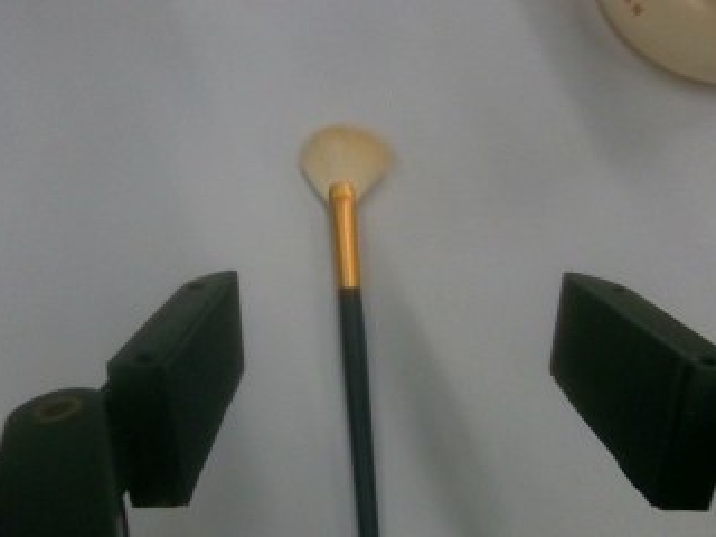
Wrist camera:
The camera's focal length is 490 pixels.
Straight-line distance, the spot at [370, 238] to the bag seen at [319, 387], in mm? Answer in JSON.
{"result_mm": null}
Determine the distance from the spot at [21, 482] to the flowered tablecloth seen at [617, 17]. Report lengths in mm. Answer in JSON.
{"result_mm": null}
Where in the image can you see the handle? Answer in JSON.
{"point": [354, 336]}
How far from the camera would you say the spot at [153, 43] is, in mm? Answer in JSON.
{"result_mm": 174}
